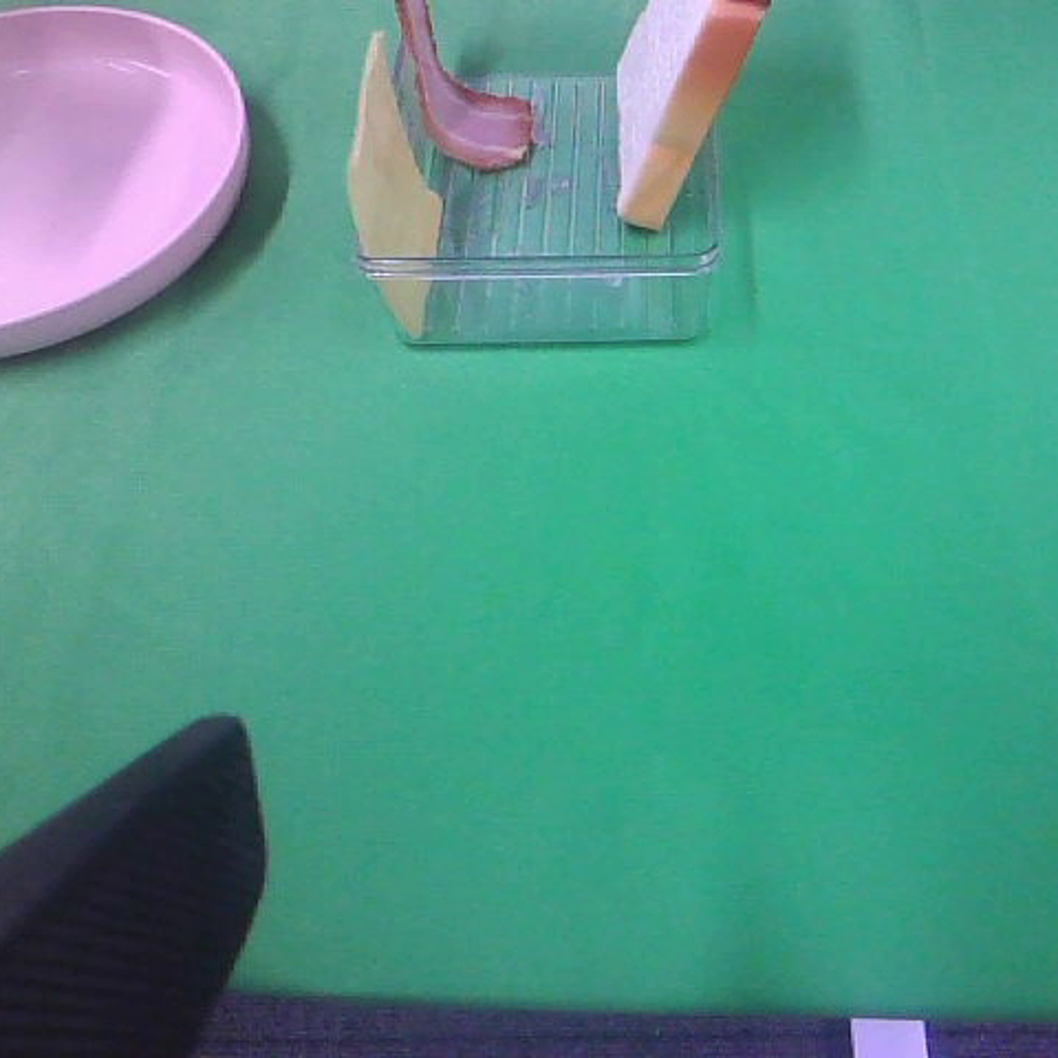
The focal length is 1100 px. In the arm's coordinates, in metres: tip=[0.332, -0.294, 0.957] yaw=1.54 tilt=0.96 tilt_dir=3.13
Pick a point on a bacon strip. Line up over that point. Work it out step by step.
Bacon strip: at (479, 131)
Going straight down, the gripper lands at: (653, 1054)
Gap right in the image ≈ -0.079 m
Gap up in the image ≈ 0.373 m
Image right, in the arm's axes = (cos(yaw), sin(yaw)) = (cos(1.54), sin(1.54)) = (0.031, 1.000)
Image up, in the arm's axes = (-sin(yaw), cos(yaw)) = (-1.000, 0.031)
Move = gap right × image right + gap up × image up = -0.079 × (0.031, 1.000) + 0.373 × (-1.000, 0.031) = (-0.375, -0.067) m
Target = tip + move = (0.332, -0.294) + (-0.375, -0.067) = (-0.043, -0.361) m
Distance to move = √((-0.375)² + (-0.067)²) = 0.381 m
Lined up to begin with (within 0.02 m)? 0.381 ≥ 0.02, so no
